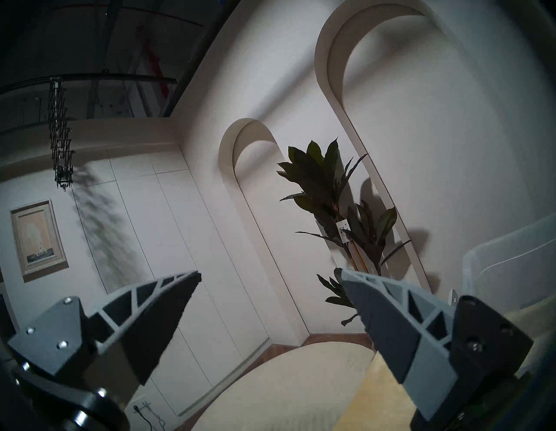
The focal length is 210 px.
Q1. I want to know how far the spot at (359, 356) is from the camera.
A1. About 143.1 cm.

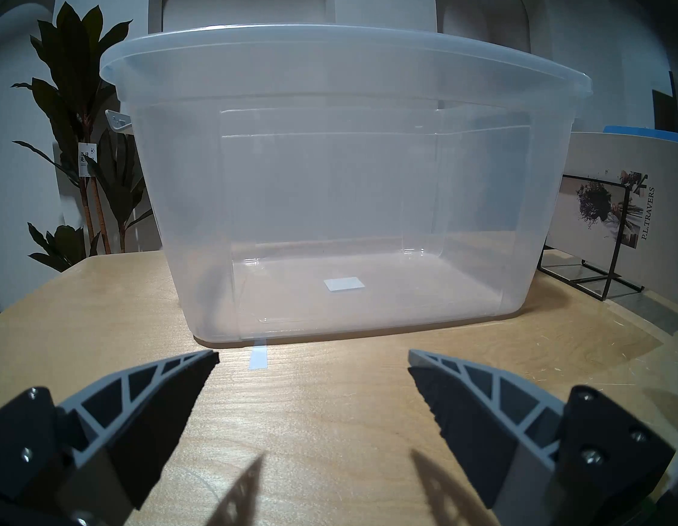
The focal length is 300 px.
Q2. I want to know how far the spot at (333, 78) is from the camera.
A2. About 17.5 cm.

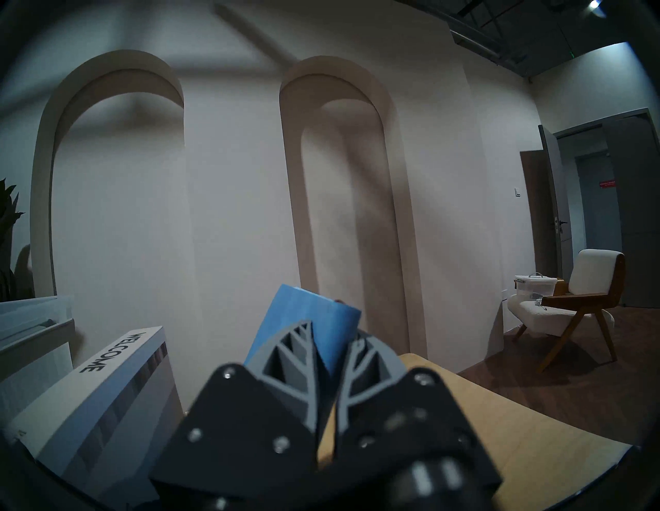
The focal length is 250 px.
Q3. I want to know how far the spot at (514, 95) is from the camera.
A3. About 254.2 cm.

